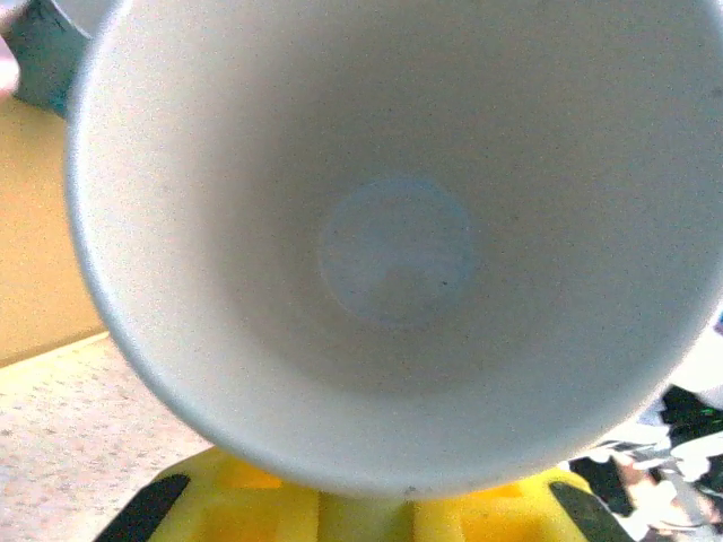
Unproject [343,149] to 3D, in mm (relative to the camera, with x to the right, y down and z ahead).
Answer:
(-4, -30, 110)

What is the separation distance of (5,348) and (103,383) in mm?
67

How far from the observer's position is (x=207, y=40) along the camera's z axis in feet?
0.226

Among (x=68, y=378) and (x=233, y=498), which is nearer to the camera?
(x=233, y=498)

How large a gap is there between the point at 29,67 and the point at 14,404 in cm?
24.4

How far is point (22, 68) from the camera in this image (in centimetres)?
32.8

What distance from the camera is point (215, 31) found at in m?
0.069

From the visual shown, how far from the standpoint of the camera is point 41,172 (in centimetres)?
34.6

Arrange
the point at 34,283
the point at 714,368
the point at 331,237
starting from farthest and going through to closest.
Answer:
the point at 714,368
the point at 34,283
the point at 331,237

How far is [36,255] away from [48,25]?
0.527ft

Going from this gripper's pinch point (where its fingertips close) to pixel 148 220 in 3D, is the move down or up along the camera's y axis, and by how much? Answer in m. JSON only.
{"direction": "up", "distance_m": 0.041}

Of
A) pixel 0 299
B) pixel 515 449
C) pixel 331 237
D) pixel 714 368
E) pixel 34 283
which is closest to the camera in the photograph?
pixel 515 449

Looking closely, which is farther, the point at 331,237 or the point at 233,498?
the point at 331,237

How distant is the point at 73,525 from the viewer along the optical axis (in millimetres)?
272

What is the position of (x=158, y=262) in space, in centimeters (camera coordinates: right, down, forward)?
(-2.8, -0.1, 6.1)

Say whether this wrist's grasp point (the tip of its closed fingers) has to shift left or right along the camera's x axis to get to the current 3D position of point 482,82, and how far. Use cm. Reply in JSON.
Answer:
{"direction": "right", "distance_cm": 2.3}

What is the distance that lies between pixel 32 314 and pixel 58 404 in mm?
65

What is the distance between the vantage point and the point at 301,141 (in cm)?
9.9

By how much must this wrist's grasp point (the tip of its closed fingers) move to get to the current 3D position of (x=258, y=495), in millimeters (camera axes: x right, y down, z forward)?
(-15, -4, -35)

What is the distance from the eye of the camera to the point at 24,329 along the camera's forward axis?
0.957ft

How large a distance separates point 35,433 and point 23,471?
0.88 inches

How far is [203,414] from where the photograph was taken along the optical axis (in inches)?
1.85

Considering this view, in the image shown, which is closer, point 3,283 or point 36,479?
point 36,479

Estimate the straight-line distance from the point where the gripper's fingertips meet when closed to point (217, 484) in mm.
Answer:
39

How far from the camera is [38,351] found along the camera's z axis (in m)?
0.293

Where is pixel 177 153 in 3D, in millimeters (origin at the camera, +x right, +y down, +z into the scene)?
(-30, -19, 70)

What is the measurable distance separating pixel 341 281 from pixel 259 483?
0.068 metres
